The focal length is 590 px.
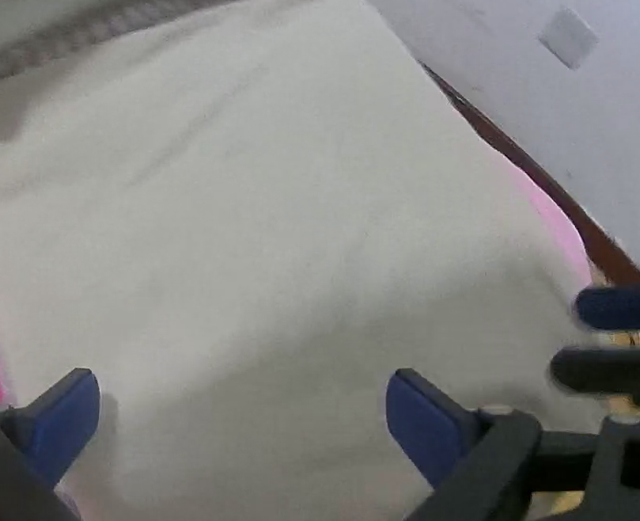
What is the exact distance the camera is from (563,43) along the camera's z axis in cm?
91.6

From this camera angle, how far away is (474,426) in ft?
0.360

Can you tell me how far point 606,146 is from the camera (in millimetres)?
980

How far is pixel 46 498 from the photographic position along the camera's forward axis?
0.226ft

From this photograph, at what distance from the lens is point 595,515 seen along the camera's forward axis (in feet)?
0.224

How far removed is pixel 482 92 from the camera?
108.6cm

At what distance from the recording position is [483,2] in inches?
38.02
